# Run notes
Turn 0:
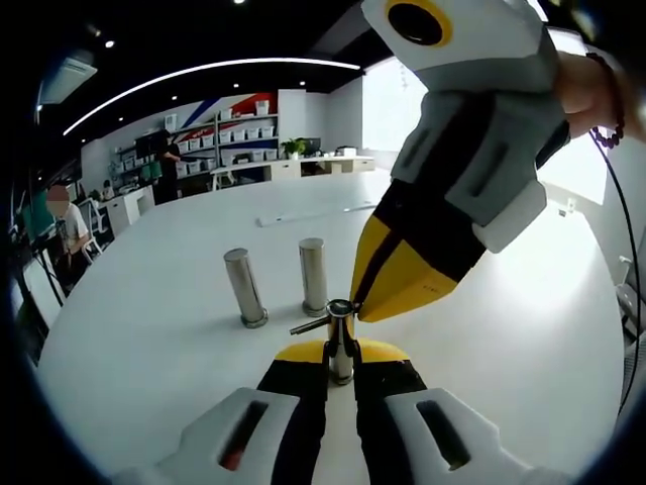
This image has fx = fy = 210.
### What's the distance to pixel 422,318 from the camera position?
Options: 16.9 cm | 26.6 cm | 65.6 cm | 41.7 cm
16.9 cm

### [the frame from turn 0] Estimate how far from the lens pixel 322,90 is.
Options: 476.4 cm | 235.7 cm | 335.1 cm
476.4 cm

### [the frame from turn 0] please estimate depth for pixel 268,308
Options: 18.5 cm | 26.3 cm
18.5 cm

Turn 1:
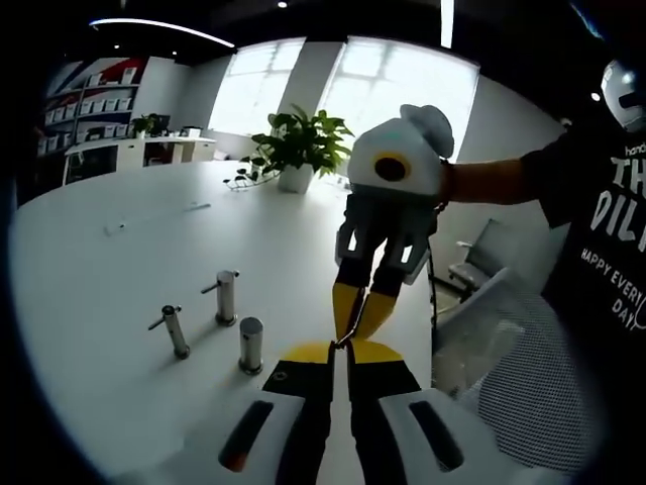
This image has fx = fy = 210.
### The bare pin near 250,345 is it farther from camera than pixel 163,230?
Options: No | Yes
No

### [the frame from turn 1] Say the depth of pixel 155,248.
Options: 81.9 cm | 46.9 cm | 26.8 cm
26.8 cm

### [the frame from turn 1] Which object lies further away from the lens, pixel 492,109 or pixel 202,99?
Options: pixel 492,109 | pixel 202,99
pixel 202,99

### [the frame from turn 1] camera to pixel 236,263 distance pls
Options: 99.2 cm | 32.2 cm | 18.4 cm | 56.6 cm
32.2 cm

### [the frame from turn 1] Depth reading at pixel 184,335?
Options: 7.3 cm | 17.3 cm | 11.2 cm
17.3 cm

